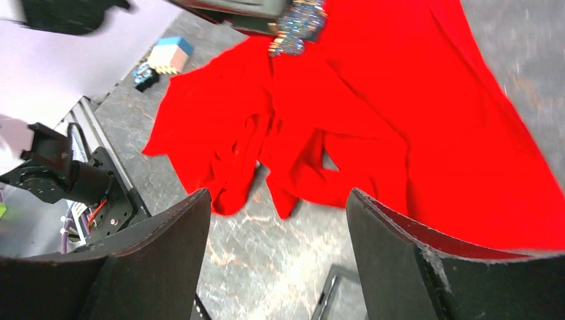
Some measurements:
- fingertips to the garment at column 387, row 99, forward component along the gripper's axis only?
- Estimated 17.9cm.
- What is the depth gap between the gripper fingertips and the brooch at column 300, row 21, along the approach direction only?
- About 8.1cm.
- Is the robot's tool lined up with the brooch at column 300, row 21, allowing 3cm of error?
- no
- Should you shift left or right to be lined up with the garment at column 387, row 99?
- Right, no doubt.
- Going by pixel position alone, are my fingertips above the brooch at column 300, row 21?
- No.
